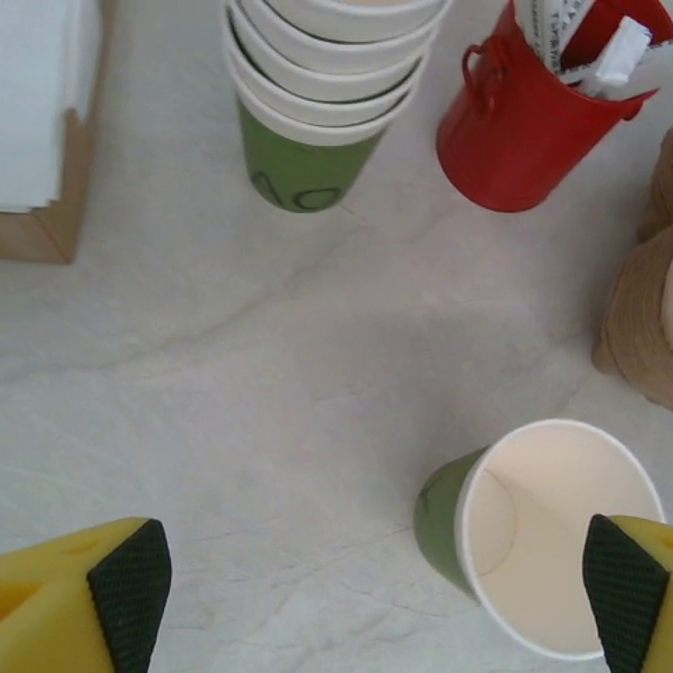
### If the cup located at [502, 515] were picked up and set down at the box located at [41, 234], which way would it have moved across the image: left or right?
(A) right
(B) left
(B) left

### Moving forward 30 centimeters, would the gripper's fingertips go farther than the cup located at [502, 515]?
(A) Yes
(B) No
(A) Yes

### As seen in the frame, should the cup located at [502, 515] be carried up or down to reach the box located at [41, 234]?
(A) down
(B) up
(B) up

